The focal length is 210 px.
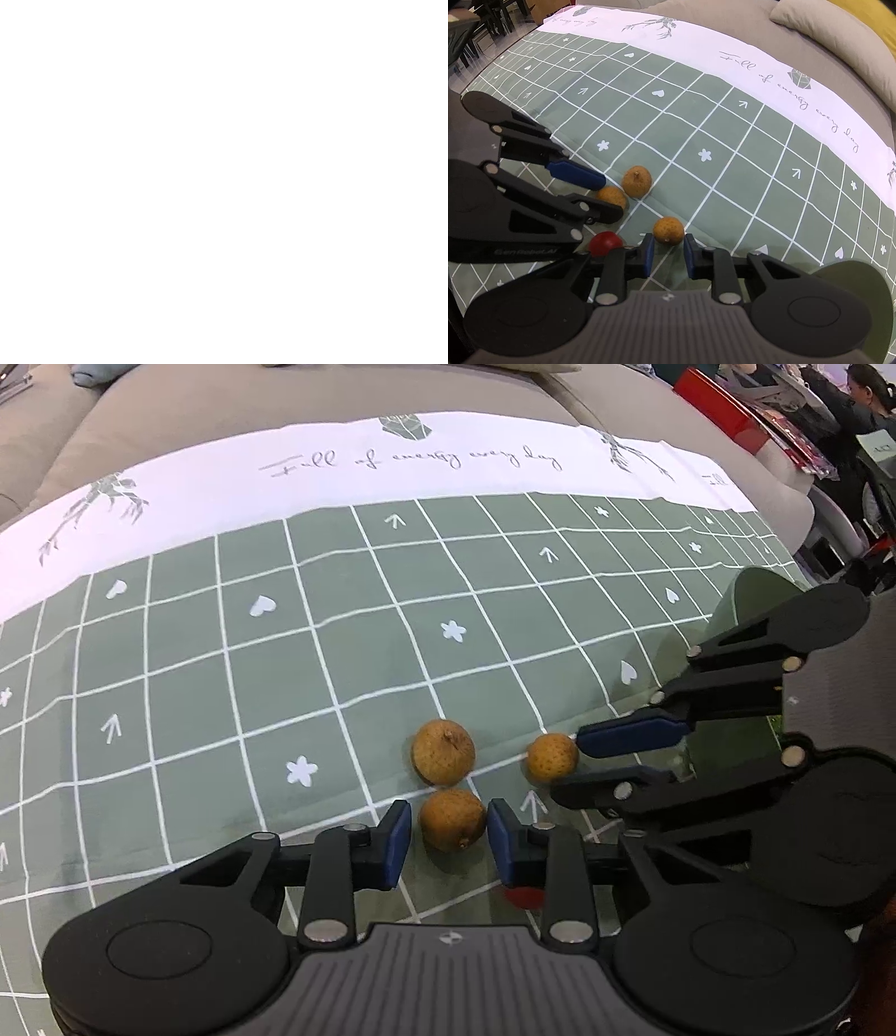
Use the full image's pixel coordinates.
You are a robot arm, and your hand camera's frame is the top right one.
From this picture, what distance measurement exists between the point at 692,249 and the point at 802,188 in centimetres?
15.9

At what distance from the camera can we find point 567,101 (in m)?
0.237

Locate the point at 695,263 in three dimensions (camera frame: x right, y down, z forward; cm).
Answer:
(1.3, 3.6, 9.8)

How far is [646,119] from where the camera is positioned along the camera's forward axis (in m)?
0.222

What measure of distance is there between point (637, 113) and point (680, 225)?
0.144m

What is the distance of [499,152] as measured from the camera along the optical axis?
86 millimetres

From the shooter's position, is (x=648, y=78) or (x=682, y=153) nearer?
(x=682, y=153)

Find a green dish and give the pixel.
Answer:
[851,283]

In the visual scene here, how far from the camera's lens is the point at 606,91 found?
242 millimetres

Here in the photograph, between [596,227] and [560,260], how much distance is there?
9.6 centimetres

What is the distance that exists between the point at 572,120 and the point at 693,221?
18.1cm

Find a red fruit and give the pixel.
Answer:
(603, 243)

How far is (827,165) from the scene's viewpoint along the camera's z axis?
0.674ft

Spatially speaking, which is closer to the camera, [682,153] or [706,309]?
[706,309]

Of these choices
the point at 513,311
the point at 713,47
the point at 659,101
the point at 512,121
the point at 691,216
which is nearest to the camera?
the point at 513,311

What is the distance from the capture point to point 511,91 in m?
0.257

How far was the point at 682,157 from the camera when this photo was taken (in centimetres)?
20.5

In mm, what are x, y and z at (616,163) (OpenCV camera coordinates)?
(-52, -25, 202)

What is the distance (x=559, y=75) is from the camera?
0.261 metres
